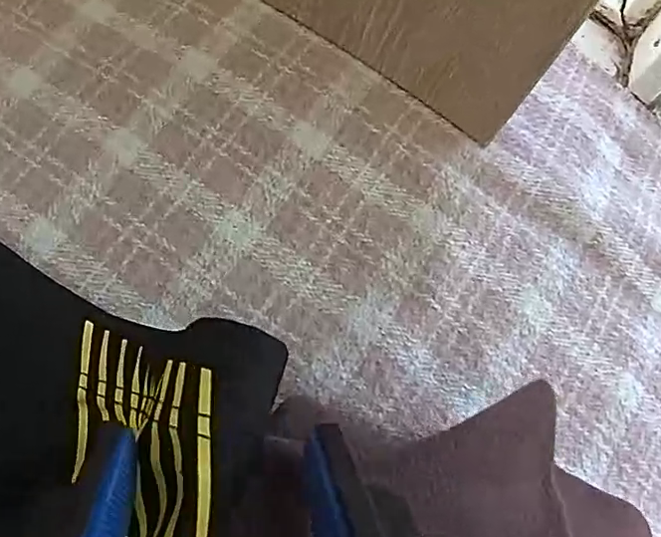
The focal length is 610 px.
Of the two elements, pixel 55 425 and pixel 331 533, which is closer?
pixel 331 533

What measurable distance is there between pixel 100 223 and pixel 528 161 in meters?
0.154

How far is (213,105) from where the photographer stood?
0.663 feet

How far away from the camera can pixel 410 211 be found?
0.204 m

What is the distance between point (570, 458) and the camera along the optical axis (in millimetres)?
191

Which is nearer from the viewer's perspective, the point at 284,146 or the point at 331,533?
the point at 331,533

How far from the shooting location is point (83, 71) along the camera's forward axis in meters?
0.198

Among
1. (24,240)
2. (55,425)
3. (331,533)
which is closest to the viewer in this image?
(331,533)

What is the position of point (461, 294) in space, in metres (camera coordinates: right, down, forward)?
(0.044, 0.008, 0.199)

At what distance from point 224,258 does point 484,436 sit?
95 millimetres

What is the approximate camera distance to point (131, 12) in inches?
8.18

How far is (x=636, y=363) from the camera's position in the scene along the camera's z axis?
205 mm

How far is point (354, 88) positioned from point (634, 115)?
0.127m

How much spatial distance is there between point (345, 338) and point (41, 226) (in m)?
0.104

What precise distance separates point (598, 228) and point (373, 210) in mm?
90

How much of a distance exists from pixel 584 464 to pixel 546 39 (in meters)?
0.138

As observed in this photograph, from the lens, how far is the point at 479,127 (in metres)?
0.211

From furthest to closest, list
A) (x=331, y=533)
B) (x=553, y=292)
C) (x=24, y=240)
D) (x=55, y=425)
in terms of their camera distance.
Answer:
(x=553, y=292) > (x=24, y=240) > (x=55, y=425) > (x=331, y=533)

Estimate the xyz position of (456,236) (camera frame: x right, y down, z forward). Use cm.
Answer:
(4.3, -1.1, 20.4)

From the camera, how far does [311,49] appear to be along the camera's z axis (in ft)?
0.707

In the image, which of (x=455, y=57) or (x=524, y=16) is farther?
(x=455, y=57)

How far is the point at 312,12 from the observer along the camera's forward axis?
8.26 inches

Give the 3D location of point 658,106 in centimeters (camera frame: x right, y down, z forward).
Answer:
(15.1, -7.2, 24.1)
